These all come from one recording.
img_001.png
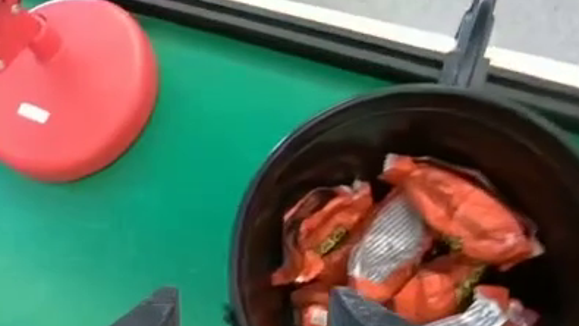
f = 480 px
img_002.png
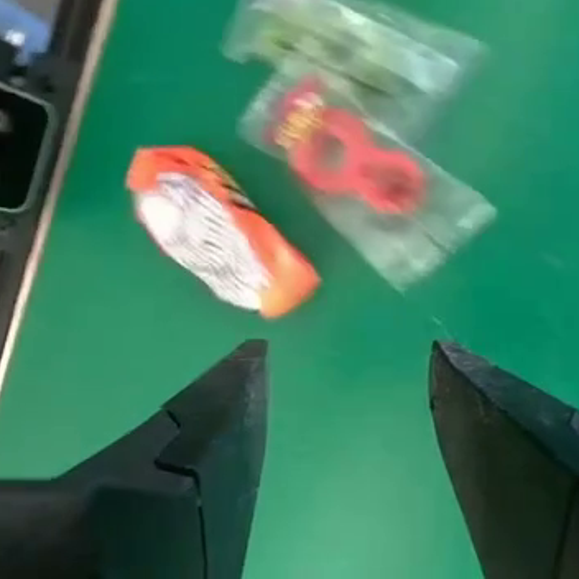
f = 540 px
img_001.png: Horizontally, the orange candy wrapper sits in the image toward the right.
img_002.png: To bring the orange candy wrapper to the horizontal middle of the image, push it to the right.
